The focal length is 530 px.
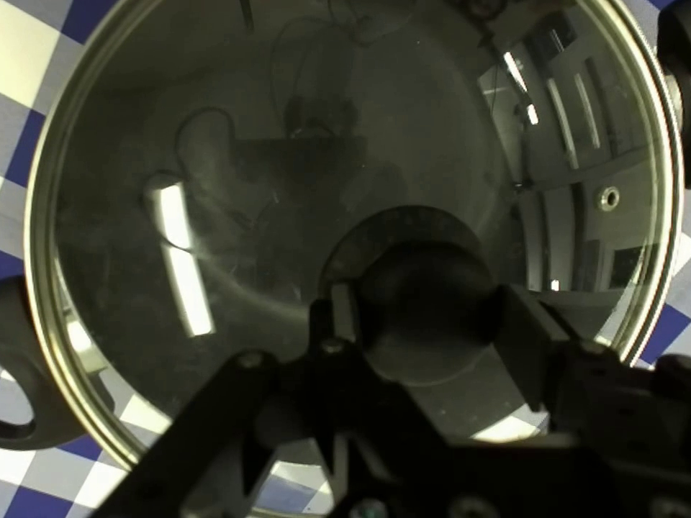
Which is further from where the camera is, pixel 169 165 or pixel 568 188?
pixel 568 188

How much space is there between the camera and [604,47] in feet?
0.613

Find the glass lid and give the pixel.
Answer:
(291, 223)

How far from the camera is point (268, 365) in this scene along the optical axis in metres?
0.115

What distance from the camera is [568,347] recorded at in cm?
13.0

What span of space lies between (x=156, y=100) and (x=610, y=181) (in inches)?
6.60

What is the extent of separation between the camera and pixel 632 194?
0.668ft

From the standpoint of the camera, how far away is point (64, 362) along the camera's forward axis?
181 millimetres

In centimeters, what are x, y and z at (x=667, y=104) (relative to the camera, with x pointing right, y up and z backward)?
(11.3, 5.5, -19.1)

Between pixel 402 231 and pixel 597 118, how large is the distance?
9.2 cm

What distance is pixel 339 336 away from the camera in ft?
0.440

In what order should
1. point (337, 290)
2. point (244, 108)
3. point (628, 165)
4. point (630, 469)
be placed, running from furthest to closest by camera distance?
1. point (628, 165)
2. point (244, 108)
3. point (337, 290)
4. point (630, 469)

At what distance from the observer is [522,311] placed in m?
0.151

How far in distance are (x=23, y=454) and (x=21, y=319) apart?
218mm

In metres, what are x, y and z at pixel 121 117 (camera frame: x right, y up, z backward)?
(-0.073, 0.046, -0.170)

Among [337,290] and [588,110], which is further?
[588,110]

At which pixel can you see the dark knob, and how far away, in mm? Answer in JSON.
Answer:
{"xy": [425, 321], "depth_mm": 158}

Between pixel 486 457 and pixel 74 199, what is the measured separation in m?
0.149

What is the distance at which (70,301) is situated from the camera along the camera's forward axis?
0.181 meters
